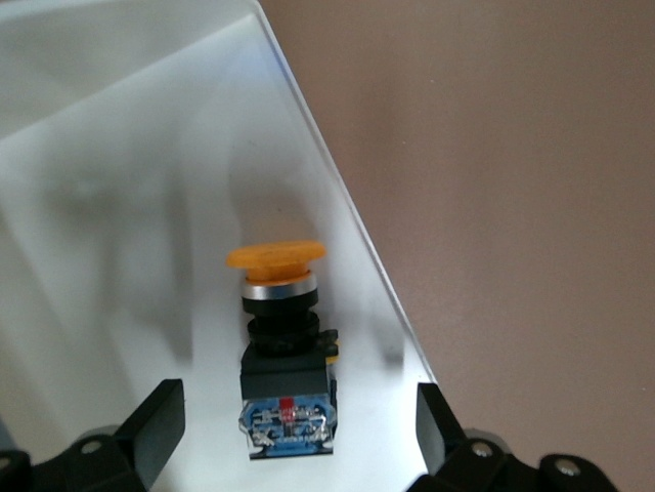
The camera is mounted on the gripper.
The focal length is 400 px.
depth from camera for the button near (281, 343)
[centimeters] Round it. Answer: That's 15 centimeters.
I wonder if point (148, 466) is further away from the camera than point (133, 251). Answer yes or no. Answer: no
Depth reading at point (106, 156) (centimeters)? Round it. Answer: Approximately 17 centimeters.
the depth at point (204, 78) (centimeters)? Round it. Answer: Depth: 17 centimeters.
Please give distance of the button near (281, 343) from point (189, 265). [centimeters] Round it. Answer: ~6 centimeters
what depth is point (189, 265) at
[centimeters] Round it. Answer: I'd say 17 centimeters.
